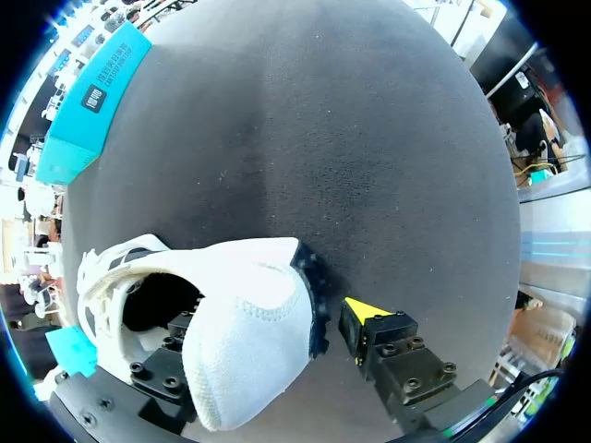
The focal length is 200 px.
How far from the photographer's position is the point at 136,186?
18.5cm

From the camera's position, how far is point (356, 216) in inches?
5.80

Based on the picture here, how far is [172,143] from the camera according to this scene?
179mm

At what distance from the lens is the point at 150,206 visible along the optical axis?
17.8 cm

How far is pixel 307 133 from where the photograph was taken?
0.157m

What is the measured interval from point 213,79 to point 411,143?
0.236 m

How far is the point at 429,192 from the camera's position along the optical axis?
13.9cm

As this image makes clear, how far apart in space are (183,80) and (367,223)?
0.993 feet

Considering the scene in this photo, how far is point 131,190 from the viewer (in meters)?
0.186

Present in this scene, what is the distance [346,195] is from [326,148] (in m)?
0.044

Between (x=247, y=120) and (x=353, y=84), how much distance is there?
0.113m

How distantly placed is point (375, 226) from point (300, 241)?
60mm

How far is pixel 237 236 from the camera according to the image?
0.160 metres

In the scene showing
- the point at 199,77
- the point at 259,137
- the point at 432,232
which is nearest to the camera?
the point at 432,232

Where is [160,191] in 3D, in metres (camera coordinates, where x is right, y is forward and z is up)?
(-0.147, 0.177, 0.038)

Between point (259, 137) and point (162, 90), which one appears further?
point (162, 90)

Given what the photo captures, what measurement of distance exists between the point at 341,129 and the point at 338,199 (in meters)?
0.064

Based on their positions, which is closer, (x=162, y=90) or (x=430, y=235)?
(x=430, y=235)

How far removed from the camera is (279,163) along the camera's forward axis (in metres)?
0.159

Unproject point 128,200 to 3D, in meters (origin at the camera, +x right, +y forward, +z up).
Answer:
(-0.215, 0.186, 0.033)

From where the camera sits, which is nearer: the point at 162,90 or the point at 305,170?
the point at 305,170

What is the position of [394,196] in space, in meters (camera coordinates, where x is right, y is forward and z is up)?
(0.082, 0.144, 0.025)

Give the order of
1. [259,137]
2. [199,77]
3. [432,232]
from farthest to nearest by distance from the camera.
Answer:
[199,77], [259,137], [432,232]
